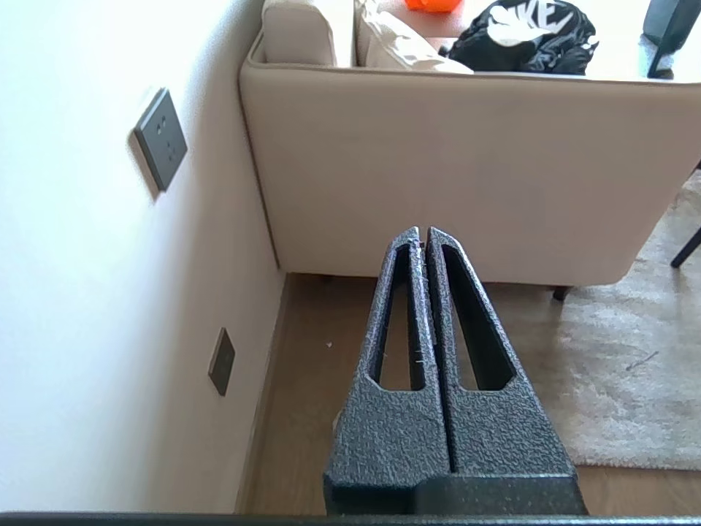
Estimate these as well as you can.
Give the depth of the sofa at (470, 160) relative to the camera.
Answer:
Roughly 87.7 centimeters
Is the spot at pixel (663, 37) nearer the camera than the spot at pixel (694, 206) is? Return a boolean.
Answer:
False
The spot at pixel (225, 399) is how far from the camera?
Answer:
Roughly 82.1 centimeters
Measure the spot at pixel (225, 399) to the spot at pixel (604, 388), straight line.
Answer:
Roughly 87.6 centimeters
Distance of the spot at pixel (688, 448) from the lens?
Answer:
Roughly 100.6 centimeters
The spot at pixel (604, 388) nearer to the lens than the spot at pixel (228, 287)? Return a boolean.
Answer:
False
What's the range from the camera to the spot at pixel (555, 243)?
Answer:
Roughly 102.8 centimeters
